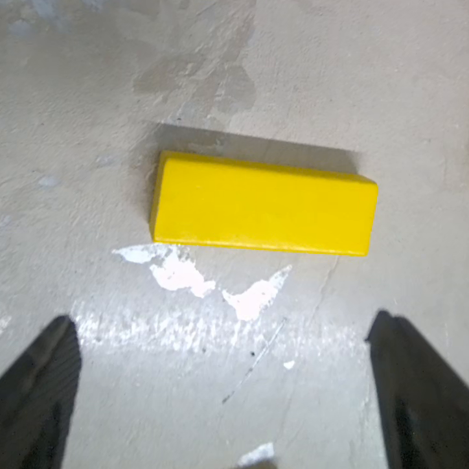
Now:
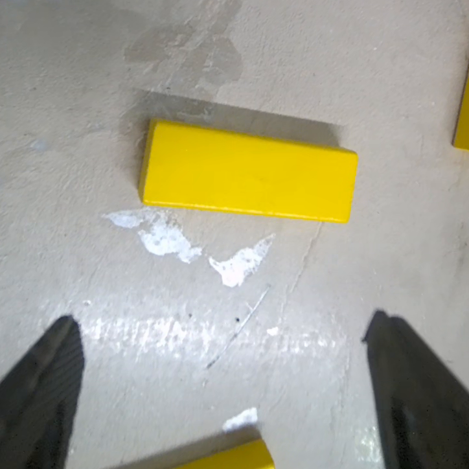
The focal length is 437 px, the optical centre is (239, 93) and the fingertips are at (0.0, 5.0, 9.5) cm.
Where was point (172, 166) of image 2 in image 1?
[184, 200]
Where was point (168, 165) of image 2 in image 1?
[180, 199]
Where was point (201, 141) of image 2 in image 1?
[213, 174]
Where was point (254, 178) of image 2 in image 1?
[269, 212]
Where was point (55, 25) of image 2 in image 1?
[62, 58]
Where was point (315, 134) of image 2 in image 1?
[332, 162]
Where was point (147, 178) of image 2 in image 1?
[158, 213]
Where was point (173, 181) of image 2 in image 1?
[185, 215]
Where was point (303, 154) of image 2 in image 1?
[319, 184]
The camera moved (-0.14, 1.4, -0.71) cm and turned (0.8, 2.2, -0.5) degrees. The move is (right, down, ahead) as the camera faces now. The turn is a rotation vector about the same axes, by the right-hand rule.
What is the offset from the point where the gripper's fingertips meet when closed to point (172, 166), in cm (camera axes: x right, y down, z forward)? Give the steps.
In image 1: (184, 200)
Lens distortion: small
Corrected for the turn = (184, 200) rotated by (-0.8, -2.2, 0.5) degrees = (166, 207)
Shift in y = 207 − 166 = 41 px
Pixels from centre = 207 − 93 = 114 px
Depth = (focal length × move down − pixels from centre × move ahead) / shift = (437 × 1.4 − 114 × (-0.71)) / 41 = (611.8 − (-80.94)) / 41 = 692.74 / 41 = 16.9 cm
Right of the camera ≈ -2.6 cm
Down from the camera ≈ 2.6 cm
From the fingertips = (right, down, depth) − fingertips = (-2.6, 2.6, 16.9) − (0.0, 5.0, 9.5) = (-2.6, -2.4, 7.4) cm
Between the fingers? no
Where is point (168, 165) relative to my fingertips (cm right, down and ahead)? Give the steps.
In image 1: (180, 199)
Lens distortion: small
Corrected for the turn = (180, 199) rotated by (-0.8, -2.2, 0.5) degrees = (162, 206)
Shift in y = 206 − 165 = 41 px
Pixels from centre = 206 − 93 = 113 px
Depth = (focal length × move down − pixels from centre × move ahead) / shift = (437 × 1.4 − 113 × (-0.71)) / 41 = (611.8 − (-80.23)) / 41 = 692.03 / 41 = 16.9 cm
Right of the camera ≈ -2.8 cm
Down from the camera ≈ 2.6 cm
From the fingertips = (right, down, depth) − fingertips = (-2.8, 2.6, 16.9) − (0.0, 5.0, 9.5) = (-2.8, -2.4, 7.4) cm
Between the fingers? no
